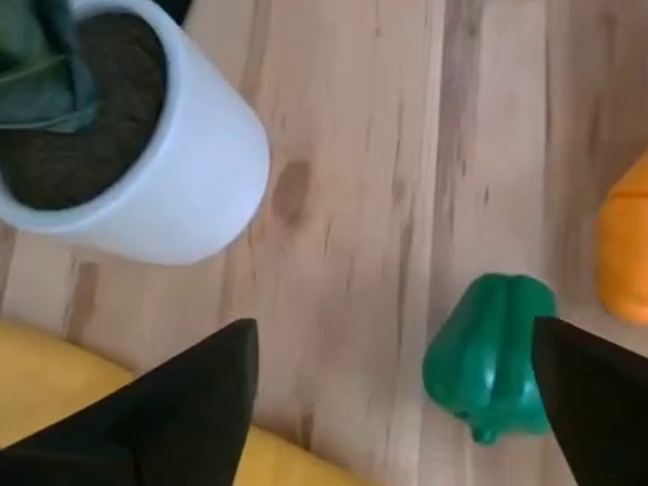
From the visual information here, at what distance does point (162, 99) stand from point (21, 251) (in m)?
0.15

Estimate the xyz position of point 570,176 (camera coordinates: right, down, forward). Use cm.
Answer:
(10.0, -2.7, 20.6)

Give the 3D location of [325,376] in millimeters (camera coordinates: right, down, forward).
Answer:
(1, 56, 217)

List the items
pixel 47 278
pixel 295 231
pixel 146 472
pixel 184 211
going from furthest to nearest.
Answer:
1. pixel 47 278
2. pixel 295 231
3. pixel 184 211
4. pixel 146 472

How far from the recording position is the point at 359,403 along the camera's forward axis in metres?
0.21

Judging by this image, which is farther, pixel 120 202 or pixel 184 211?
pixel 184 211

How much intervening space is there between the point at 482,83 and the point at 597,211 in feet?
0.24

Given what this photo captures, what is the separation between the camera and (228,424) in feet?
0.29

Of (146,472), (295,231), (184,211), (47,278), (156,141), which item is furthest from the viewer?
(47,278)

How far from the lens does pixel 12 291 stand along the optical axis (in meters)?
0.28

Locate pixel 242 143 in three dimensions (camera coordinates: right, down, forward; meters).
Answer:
(-0.034, -0.043, 0.224)

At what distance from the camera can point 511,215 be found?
20.9cm

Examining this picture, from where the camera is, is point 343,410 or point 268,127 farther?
point 268,127

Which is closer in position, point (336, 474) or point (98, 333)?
point (336, 474)

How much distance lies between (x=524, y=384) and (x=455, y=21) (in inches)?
6.54

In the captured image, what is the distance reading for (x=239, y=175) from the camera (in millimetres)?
224

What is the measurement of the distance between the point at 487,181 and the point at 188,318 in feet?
0.48

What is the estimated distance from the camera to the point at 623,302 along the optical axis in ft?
0.58

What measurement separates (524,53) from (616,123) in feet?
0.17

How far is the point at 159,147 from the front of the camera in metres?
0.18

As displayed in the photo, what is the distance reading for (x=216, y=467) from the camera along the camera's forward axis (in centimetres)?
8.3

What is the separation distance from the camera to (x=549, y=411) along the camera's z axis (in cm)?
9.5

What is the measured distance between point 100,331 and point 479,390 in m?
0.18
